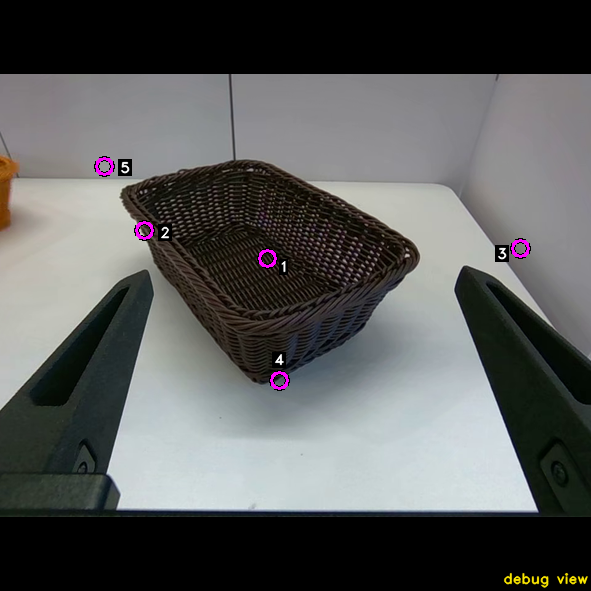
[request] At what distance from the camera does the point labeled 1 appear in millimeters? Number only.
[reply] 479
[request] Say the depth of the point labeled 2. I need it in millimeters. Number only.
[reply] 356
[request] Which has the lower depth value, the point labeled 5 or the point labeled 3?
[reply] point labeled 3
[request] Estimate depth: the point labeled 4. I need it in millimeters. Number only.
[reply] 341
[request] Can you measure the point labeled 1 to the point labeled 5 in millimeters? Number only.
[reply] 395
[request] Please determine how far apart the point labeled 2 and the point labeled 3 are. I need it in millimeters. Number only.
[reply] 468
